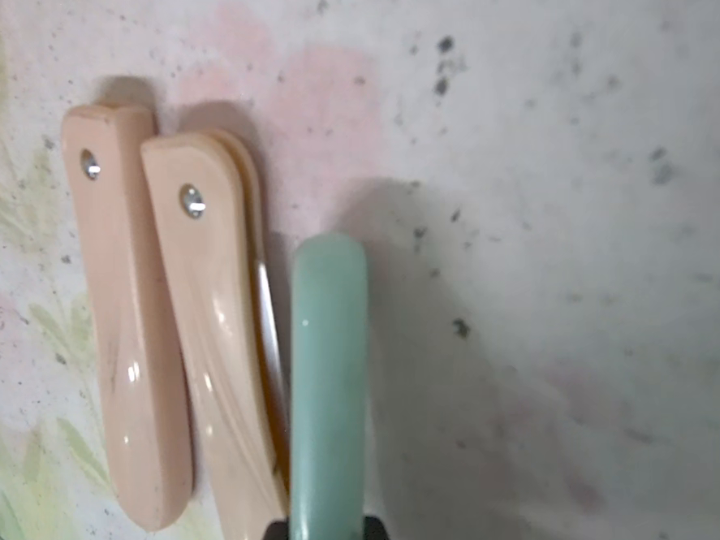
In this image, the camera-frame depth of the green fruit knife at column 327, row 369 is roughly seventy-eight millimetres.
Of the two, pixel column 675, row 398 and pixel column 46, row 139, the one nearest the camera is pixel column 675, row 398.
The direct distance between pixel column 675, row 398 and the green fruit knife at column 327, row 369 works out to forty-four millimetres.
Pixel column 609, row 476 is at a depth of eighty-one millimetres.
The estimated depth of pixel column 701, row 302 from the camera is sixty-eight millimetres.
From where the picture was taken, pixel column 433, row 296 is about eighty-five millimetres away.
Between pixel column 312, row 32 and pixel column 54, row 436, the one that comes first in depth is pixel column 312, row 32.
